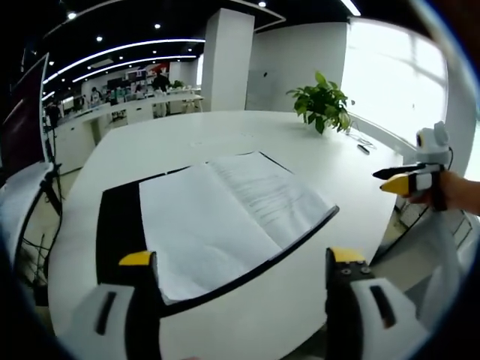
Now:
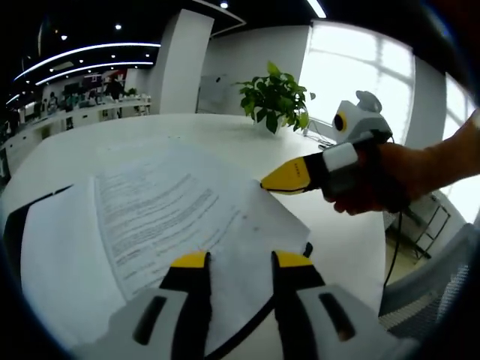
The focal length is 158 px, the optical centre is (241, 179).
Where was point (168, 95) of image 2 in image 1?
[218, 89]
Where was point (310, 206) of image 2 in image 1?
[343, 189]
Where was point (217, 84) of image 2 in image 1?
[264, 78]
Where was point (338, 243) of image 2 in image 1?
[356, 211]
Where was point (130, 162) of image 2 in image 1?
[225, 154]
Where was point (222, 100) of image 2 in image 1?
[270, 94]
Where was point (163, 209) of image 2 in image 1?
[265, 183]
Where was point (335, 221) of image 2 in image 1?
[357, 200]
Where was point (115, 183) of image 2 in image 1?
[227, 168]
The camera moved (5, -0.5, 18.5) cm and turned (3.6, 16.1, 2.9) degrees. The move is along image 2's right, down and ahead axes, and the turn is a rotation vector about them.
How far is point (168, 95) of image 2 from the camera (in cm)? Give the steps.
Match in image 1: (218, 89)
Lens distortion: too large to triangulate
Depth by eye ≈ 219.5 cm
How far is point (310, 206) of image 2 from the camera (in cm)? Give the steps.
Match in image 1: (343, 189)
Lens distortion: too large to triangulate
Depth by eye ≈ 26.1 cm
